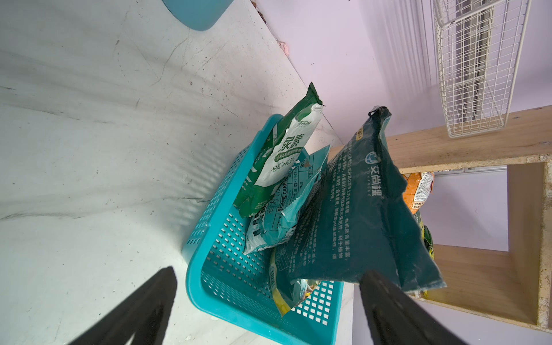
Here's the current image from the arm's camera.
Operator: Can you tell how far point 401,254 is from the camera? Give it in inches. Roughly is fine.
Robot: 5 in
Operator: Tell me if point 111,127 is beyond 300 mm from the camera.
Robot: nope
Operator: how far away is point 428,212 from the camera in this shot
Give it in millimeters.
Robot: 765 mm
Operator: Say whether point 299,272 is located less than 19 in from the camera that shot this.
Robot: yep
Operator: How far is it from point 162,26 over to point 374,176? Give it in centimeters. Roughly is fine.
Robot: 35 cm
